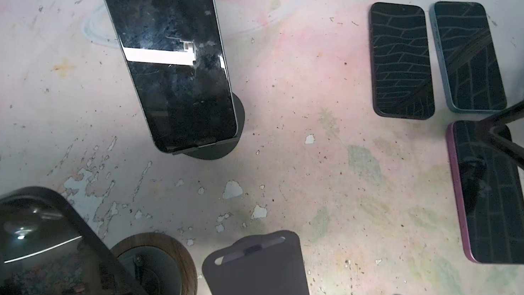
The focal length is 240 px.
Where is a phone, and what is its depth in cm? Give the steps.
Pixel: (399, 44)
Edge pixels: (399, 4), (404, 118)
Apparent size = √((404 − 399)² + (118 − 4)²) = 114 px
Real size ≈ 15.0 cm
Distance from the camera = focal length × real size / apparent size = 240 × 15.0 / 114 = 31.6 cm
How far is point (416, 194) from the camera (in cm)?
26.2
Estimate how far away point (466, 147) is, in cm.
26.9
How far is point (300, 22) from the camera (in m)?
0.306
